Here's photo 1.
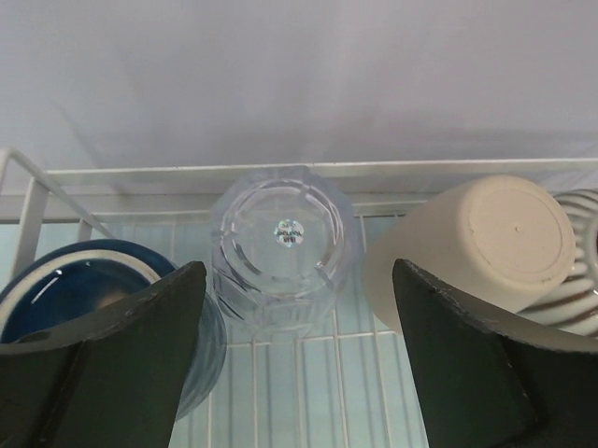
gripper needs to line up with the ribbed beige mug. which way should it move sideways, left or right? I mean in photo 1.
right
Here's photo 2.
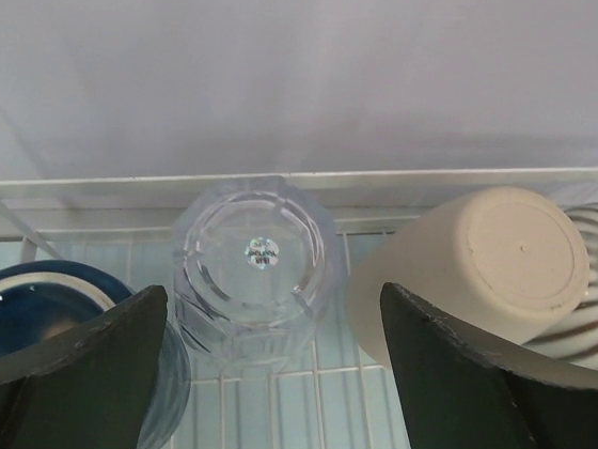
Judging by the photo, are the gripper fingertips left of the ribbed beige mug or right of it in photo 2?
left
